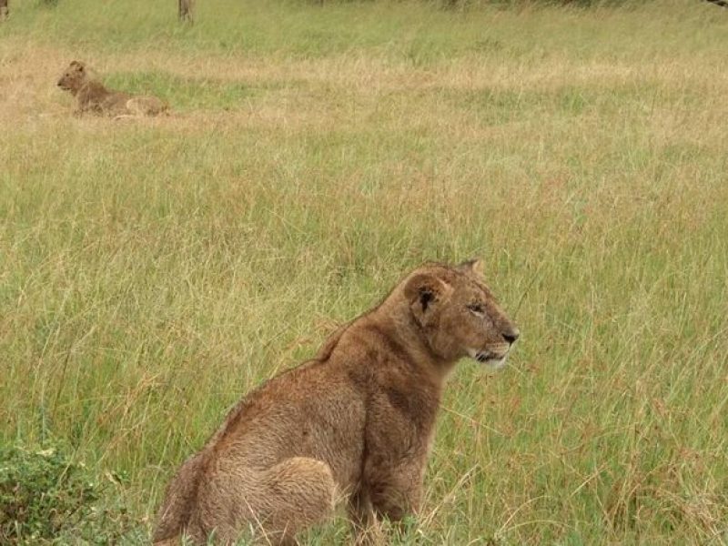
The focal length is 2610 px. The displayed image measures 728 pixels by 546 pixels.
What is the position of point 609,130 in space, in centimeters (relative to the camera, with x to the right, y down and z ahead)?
(233, -135, 2475)

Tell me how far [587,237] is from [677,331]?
3.17 meters

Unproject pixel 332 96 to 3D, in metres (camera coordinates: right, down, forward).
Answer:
(-0.37, -2.06, 30.36)

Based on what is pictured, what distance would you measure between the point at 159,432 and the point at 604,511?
1.86 m

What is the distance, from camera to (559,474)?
8547 mm

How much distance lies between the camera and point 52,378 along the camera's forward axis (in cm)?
971

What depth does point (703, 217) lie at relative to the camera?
1551 centimetres

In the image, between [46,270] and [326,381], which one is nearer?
[326,381]

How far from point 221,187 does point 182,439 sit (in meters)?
7.83

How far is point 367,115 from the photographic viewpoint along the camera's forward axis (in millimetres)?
26812

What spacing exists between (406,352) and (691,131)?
1608 cm

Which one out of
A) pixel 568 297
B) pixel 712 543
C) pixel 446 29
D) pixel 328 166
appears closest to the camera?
pixel 712 543

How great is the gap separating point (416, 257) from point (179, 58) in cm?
2322

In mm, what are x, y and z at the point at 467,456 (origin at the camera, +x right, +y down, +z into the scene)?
(350, 621, 8844)

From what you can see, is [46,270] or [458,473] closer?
[458,473]

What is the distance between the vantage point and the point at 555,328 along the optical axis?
11.4m

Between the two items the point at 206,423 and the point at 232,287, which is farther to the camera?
the point at 232,287

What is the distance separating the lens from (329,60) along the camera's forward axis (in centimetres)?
3637

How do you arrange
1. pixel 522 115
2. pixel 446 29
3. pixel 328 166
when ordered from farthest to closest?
pixel 446 29
pixel 522 115
pixel 328 166

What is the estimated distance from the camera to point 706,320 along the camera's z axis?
11.6 m

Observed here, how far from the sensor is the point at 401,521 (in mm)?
7449

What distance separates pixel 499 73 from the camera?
33.2 metres

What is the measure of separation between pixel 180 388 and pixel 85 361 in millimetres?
548
